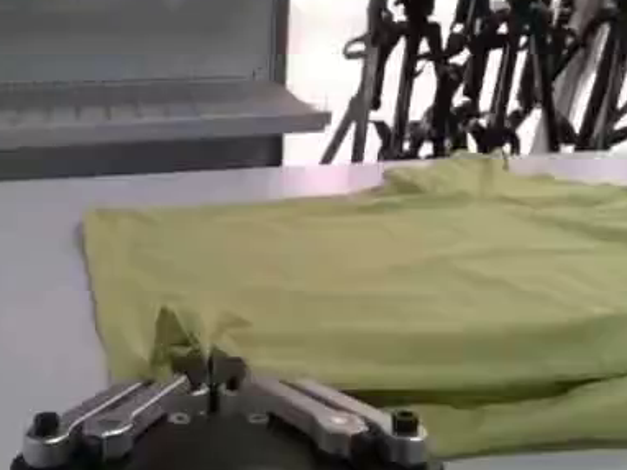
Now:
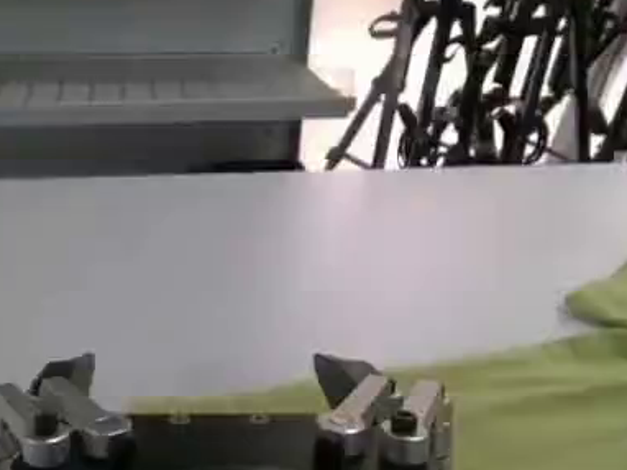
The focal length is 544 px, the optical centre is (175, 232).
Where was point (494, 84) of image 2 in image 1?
[464, 98]
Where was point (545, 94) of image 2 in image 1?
[514, 107]
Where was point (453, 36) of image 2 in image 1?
[422, 53]
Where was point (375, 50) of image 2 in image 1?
[348, 73]
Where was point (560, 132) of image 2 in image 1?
[532, 144]
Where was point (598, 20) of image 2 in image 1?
[558, 36]
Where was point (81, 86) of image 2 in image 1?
[69, 111]
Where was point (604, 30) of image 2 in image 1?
[565, 45]
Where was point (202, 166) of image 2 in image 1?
hidden
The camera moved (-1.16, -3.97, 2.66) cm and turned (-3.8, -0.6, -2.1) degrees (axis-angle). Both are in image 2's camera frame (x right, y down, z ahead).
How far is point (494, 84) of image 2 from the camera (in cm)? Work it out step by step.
Match in image 1: (464, 98)
Lens distortion: small
Without the rotation = (464, 98) rotated by (3.8, 0.6, 2.1) degrees = (482, 69)
Shift in y = 69 - 84 = -15 px
Pixels from centre = 69 - 232 = -163 px
Depth = (focal length * move down - pixels from centre * move ahead) / shift = (544 * (-3.97) - (-163) * 2.66) / (-15) = (-2159.68 - (-433.58)) / (-15) = -1726.1 / (-15) = 115.1 cm
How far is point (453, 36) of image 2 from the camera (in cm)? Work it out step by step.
Match in image 1: (422, 53)
Lens distortion: small
Without the rotation = (422, 53) rotated by (3.8, 0.6, 2.1) degrees = (442, 21)
Shift in y = 21 - 36 = -15 px
Pixels from centre = 21 - 232 = -211 px
Depth = (focal length * move down - pixels from centre * move ahead) / shift = (544 * (-3.97) - (-211) * 2.66) / (-15) = (-2159.68 - (-561.26)) / (-15) = -1598.42 / (-15) = 106.6 cm
